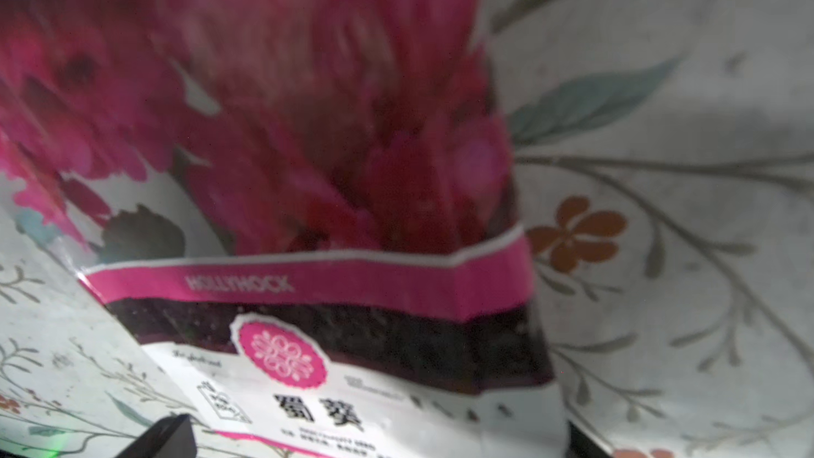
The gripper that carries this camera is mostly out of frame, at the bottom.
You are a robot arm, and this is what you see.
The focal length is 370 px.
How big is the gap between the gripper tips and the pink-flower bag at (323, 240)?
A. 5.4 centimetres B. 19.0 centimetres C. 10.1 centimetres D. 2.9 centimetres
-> A
